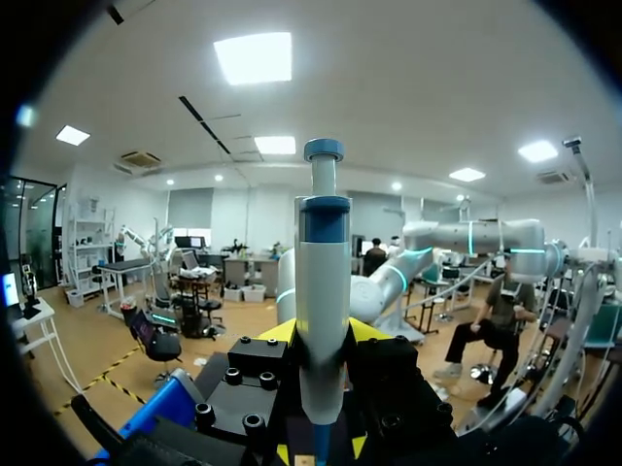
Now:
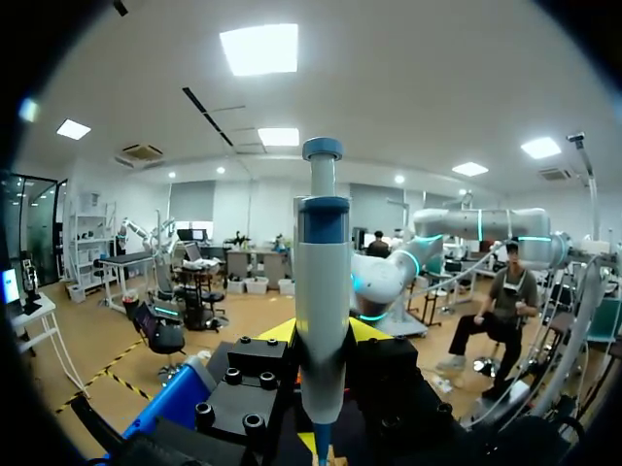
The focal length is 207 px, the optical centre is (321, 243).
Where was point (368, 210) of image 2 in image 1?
[366, 217]
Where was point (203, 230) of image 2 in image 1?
[201, 237]
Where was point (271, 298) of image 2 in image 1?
[268, 306]
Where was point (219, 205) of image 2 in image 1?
[217, 212]
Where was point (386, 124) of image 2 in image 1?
[382, 132]
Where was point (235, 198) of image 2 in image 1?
[233, 206]
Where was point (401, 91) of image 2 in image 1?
[396, 98]
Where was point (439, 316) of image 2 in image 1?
[437, 323]
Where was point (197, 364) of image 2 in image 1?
[183, 377]
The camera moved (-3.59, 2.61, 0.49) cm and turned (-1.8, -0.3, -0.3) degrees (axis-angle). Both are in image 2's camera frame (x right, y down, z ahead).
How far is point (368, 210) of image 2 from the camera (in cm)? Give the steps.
In image 1: (366, 217)
Lens distortion: small
Corrected for the turn = (366, 217) rotated by (1.8, 0.3, 0.3) degrees = (367, 211)
Shift in x = 367 - 368 = -1 px, too small to triangulate
Depth by eye ≈ 560.2 cm
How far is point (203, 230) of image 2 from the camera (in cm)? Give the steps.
In image 1: (201, 237)
Lens distortion: too large to triangulate
Depth by eye ≈ 492.1 cm
